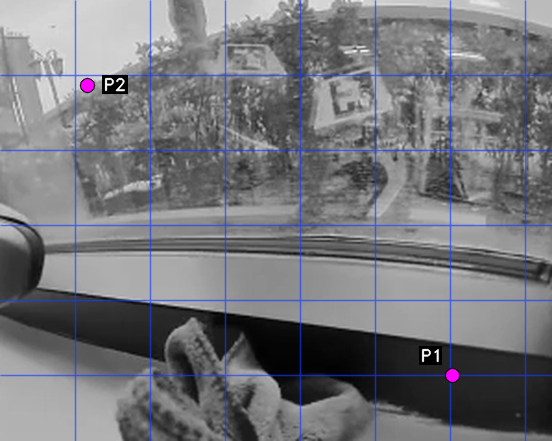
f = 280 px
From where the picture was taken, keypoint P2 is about 22.3 centimetres away.
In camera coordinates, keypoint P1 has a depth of 9.6 centimetres.
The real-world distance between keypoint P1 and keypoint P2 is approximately 33.2 centimetres.
